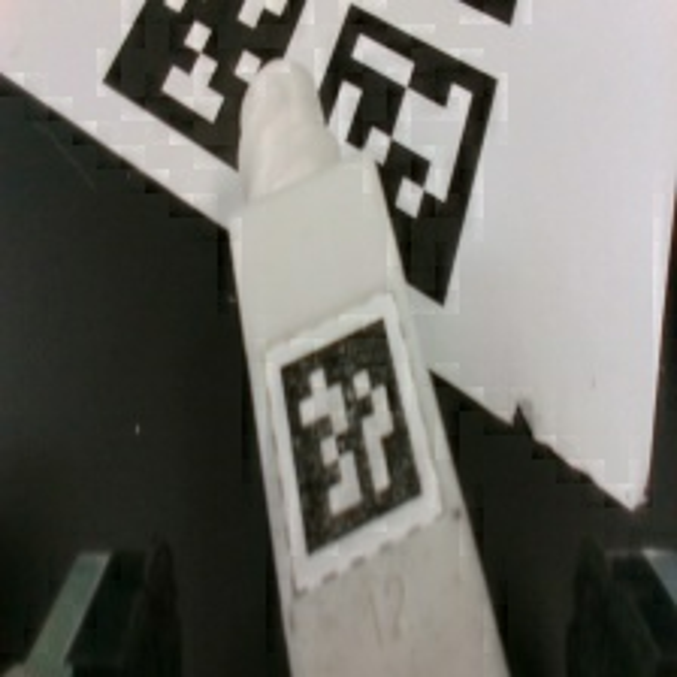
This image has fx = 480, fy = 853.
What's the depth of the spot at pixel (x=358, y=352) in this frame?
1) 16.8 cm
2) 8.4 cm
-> 2)
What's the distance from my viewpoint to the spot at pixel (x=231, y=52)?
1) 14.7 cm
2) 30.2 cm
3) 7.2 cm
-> 1)
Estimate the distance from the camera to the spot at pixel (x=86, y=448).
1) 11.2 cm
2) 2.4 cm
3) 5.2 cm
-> 1)
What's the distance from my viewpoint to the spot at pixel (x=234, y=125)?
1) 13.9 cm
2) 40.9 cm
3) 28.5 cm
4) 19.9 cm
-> 1)
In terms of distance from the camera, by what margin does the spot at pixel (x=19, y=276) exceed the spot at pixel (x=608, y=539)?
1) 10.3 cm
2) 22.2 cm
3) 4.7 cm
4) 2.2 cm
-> 4)
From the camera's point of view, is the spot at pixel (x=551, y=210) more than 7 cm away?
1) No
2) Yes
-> 2)
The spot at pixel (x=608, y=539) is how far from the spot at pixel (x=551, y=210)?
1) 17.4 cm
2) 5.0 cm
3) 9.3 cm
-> 2)
